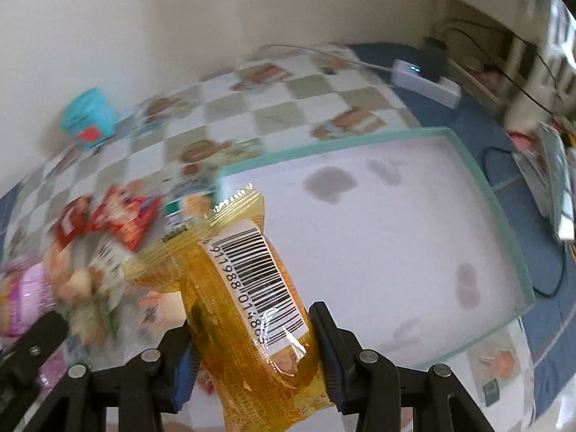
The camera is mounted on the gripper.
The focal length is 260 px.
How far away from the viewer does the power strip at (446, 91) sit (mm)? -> Roughly 271 mm from the viewpoint.
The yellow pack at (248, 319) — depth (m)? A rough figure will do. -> It's 0.08 m away.
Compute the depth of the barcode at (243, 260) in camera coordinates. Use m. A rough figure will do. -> The camera is 0.09 m from the barcode at (243, 260).
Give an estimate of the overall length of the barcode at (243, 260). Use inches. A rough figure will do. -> I'd guess 2 in.
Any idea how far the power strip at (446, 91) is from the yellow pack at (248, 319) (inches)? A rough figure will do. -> The distance is about 17 in.
